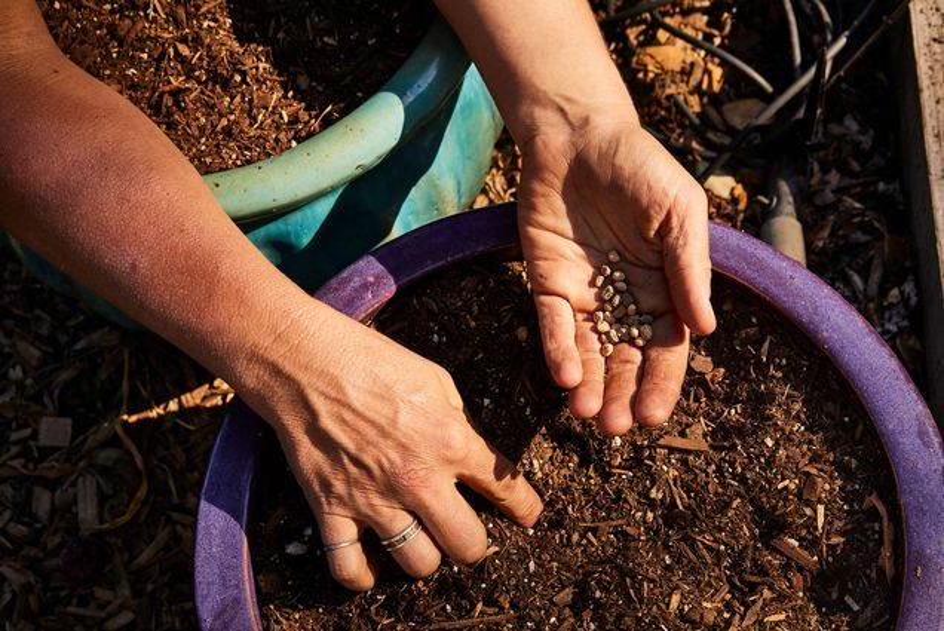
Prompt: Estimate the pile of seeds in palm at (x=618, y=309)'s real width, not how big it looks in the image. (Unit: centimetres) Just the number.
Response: 3.3

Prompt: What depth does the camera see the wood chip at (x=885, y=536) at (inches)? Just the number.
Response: 32.8

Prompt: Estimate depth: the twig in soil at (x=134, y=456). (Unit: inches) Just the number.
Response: 42.5

